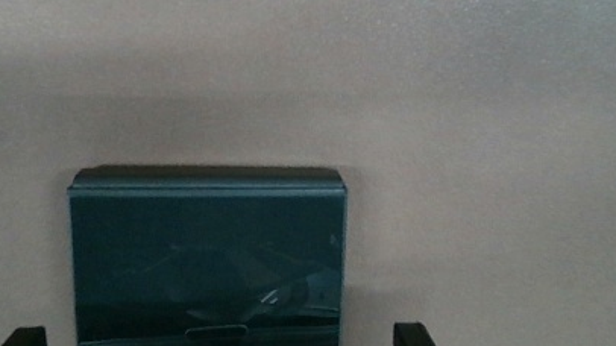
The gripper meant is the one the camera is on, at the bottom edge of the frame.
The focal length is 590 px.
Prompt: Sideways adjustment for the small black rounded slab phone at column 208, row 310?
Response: Left 3 mm

